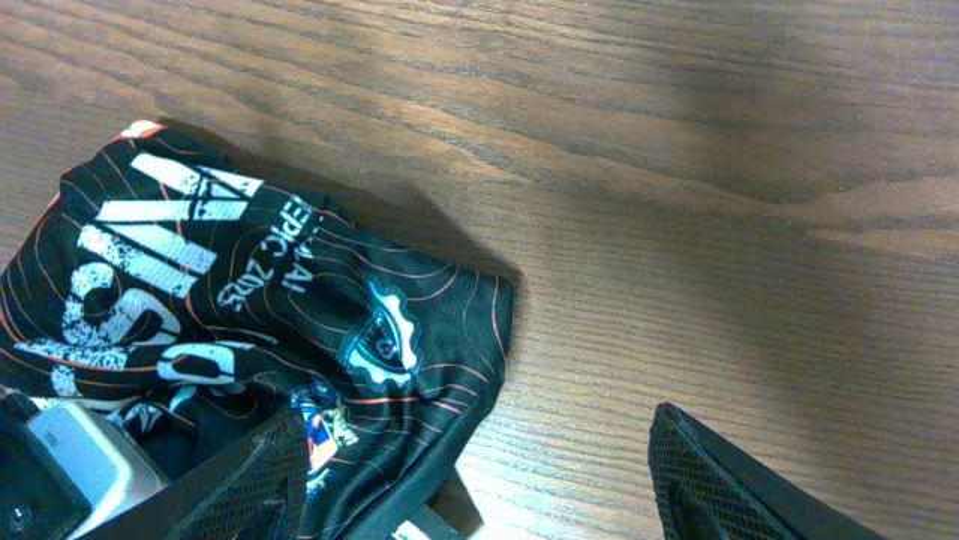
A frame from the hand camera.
The remaining forward travel before the fingers are even with the fabric at (225, 285) is 12 cm.
